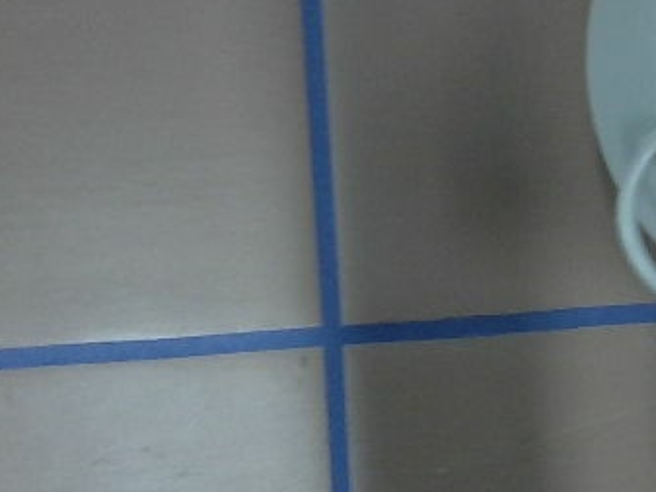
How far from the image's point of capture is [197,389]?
44.6 centimetres

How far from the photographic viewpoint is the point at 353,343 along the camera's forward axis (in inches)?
17.44

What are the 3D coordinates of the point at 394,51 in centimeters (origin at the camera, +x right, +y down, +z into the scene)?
(3.2, -9.2, 43.1)

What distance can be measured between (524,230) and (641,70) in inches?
4.49

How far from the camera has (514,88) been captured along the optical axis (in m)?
0.431

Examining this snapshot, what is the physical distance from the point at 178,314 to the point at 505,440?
17.4 cm

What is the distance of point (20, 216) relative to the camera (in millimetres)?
441

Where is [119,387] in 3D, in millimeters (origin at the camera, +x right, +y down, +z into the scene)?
(-101, 70, 447)

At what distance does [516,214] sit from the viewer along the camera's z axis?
43.6cm

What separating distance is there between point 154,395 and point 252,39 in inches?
7.01

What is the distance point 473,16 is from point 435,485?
23.2 centimetres

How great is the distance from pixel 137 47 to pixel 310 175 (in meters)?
0.099

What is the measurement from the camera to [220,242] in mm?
440

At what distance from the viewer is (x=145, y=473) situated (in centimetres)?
45.1

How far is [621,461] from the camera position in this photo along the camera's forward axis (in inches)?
17.54

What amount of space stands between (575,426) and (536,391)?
2.8 centimetres

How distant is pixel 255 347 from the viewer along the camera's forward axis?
17.49 inches

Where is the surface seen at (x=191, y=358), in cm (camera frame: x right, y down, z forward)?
(-6.6, 5.5, 44.5)
